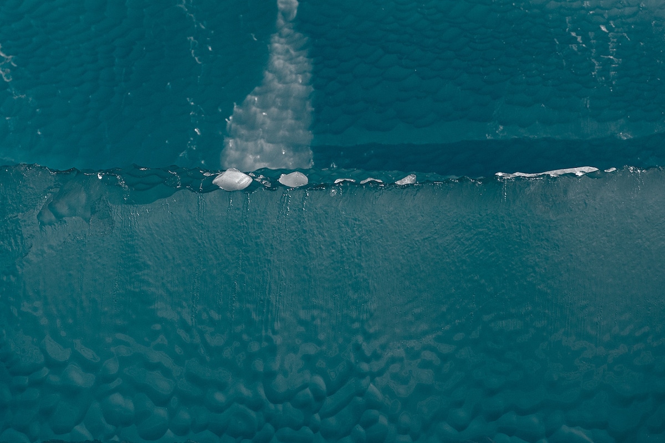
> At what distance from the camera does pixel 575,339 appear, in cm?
Somewhere near 406.5 cm.
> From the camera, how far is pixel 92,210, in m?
4.382 m.
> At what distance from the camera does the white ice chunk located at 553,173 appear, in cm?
It's 461.8 cm away.
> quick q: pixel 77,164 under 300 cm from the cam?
no
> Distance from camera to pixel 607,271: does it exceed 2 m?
yes
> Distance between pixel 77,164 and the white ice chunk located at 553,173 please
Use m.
~3.022 m
